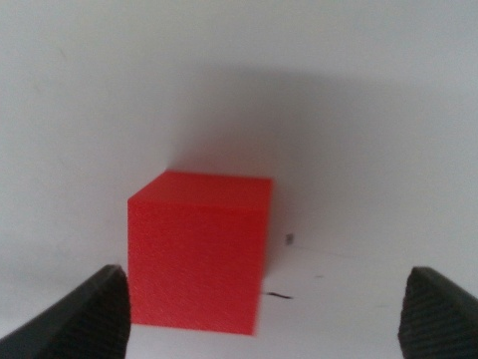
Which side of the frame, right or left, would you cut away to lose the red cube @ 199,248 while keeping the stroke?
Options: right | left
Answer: left
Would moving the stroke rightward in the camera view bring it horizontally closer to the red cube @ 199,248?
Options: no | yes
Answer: no
